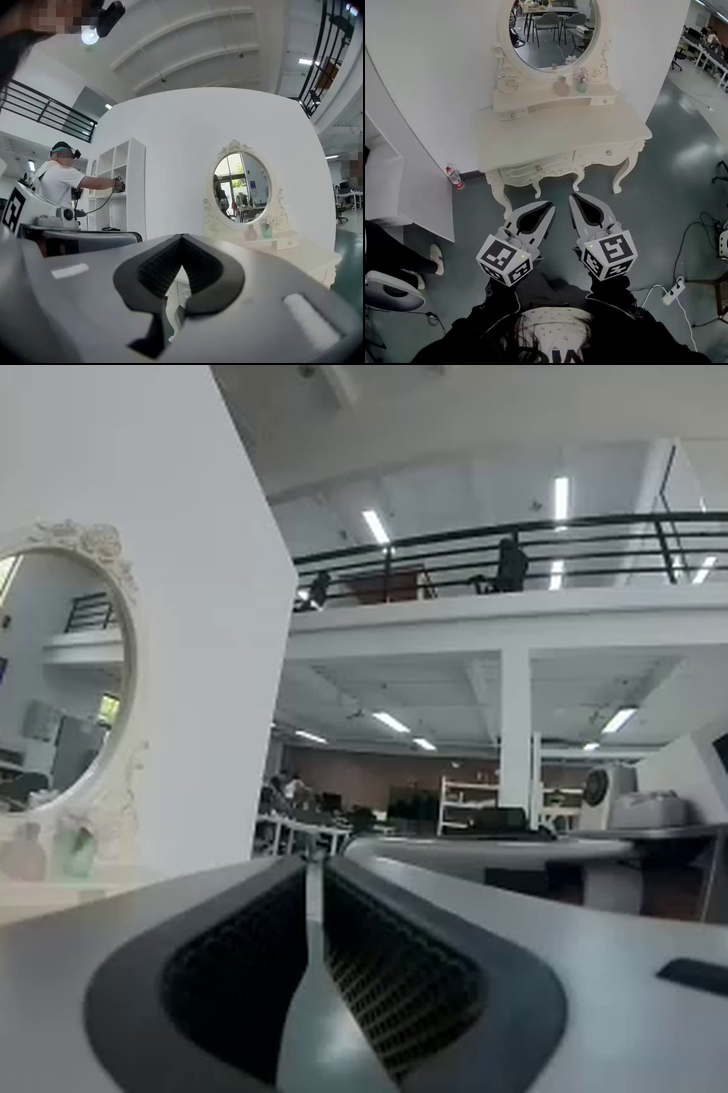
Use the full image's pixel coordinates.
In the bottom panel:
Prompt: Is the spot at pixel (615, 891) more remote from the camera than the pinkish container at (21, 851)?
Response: No

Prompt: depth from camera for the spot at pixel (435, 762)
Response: 618.2 centimetres

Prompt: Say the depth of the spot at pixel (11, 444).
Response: 42.7 centimetres

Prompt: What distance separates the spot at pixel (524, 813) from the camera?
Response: 245.2 centimetres

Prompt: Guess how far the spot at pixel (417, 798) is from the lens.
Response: 629.6 centimetres

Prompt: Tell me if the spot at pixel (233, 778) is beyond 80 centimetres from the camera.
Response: Yes

